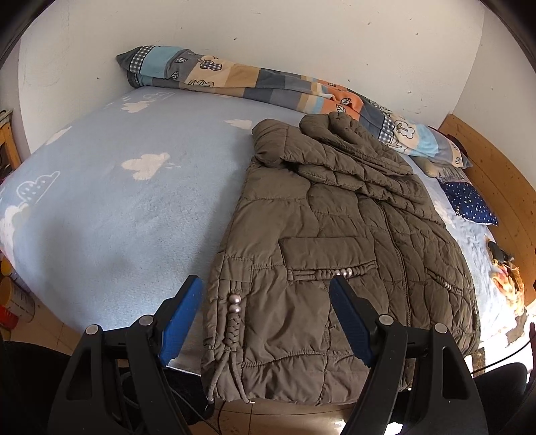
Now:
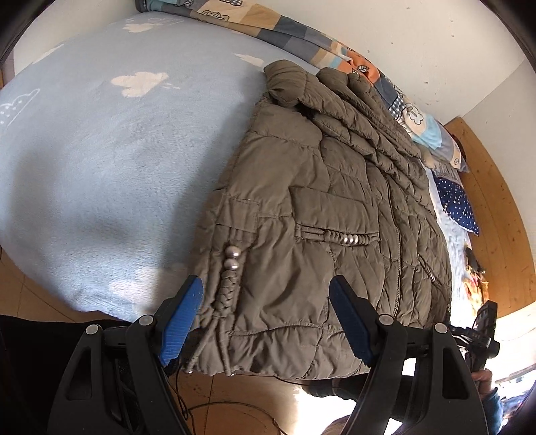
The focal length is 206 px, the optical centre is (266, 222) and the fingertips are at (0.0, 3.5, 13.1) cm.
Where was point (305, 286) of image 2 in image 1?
[300, 319]
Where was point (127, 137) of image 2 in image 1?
[143, 216]
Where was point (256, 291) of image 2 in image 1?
[257, 327]
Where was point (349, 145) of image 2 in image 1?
[337, 186]
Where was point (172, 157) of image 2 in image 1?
[181, 230]
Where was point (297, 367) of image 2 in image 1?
[308, 391]
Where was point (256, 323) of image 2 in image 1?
[262, 354]
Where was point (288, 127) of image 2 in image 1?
[274, 187]
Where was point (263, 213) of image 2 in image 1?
[257, 266]
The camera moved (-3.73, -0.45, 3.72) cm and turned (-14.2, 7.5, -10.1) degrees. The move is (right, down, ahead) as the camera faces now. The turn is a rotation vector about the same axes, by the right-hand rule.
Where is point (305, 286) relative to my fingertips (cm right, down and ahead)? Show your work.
Match in image 1: (300, 319)
Lens distortion: small
Without the rotation = (300, 319) rotated by (14.2, -7.5, 10.1) degrees = (259, 263)
Parallax in x = 259 - 305 = -46 px
Pixels from centre = 259 - 266 = -7 px
Depth = (focal length × move right - pixels from centre × move ahead) / parallax = (206 × (-3.73) - (-7) × 3.72) / (-46) = (-768.38 - (-26.04)) / (-46) = -742.34 / (-46) = 16.1 cm
Right of the camera ≈ 3.2 cm
Down from the camera ≈ 5.2 cm
From the fingertips = (right, down, depth) - fingertips = (3.2, 5.2, 16.1) - (0.0, 3.5, 13.1) = (3.2, 1.7, 3.0) cm
Would closing now pinch that exact spot? no
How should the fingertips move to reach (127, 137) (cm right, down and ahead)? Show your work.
Match in image 1: (143, 216)
Lens distortion: too large to triangulate
Estimated depth ≈ 17.6 cm
Right of the camera ≈ -15.4 cm
Down from the camera ≈ -9.5 cm
From the fingertips = (right, down, depth) - fingertips = (-15.4, -9.5, 17.6) - (0.0, 3.5, 13.1) = (-15.4, -13.0, 4.5) cm
Would closing now pinch that exact spot? no
